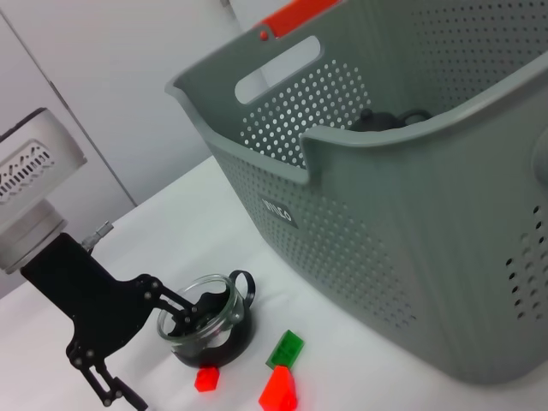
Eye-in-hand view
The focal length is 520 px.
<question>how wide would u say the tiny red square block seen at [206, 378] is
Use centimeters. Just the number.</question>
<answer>1.9</answer>
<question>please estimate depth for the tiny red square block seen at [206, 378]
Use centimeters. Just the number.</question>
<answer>42.2</answer>
